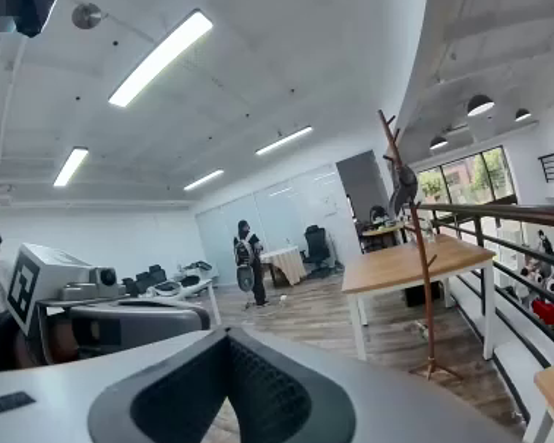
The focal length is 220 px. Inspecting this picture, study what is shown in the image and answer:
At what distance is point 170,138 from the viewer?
3.99 metres

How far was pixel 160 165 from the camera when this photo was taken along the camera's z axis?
493.4cm

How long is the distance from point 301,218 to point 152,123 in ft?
12.16

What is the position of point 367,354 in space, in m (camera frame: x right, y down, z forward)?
(0.803, 1.103, 1.695)

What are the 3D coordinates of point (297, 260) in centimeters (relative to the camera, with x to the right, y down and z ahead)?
(43.9, 82.3, 464.7)

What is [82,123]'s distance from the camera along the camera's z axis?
94.98 inches

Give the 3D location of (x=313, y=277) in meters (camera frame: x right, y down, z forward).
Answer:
(0.802, 1.183, 4.730)

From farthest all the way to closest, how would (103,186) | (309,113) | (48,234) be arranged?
(309,113) > (103,186) > (48,234)

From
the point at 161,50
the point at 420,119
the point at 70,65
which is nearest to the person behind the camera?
the point at 161,50

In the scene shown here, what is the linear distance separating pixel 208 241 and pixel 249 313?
3.22m

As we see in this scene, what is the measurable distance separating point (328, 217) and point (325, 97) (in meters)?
2.57

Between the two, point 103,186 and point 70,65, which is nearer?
point 70,65

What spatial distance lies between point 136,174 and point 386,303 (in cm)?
554.1

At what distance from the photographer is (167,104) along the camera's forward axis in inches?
118.95

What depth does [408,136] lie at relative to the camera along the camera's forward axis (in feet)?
19.28

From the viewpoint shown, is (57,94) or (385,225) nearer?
(57,94)

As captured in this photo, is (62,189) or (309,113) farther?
(309,113)

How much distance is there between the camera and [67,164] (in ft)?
6.60

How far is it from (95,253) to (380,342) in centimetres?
503.7

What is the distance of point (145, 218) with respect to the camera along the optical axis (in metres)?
4.95

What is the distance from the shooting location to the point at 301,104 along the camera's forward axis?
4485 mm

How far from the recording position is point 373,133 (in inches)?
181.71

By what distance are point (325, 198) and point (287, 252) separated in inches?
59.74
